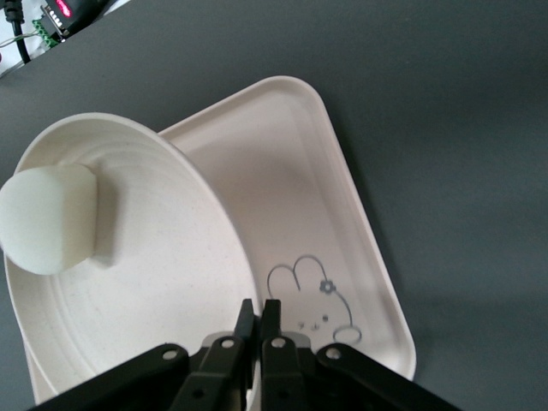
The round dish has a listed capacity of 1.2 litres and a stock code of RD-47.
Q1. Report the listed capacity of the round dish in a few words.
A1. 1.2 litres

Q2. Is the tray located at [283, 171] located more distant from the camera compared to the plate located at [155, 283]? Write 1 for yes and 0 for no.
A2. 1

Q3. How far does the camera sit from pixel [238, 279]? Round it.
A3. 17cm

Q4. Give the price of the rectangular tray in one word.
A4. I can't tell; the photo doesn't show its price.

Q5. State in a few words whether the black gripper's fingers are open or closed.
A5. Closed together

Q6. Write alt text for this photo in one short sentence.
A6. A rounded white object sits in a round off-white dish that overlaps a rectangular tray on a dark grey surface.

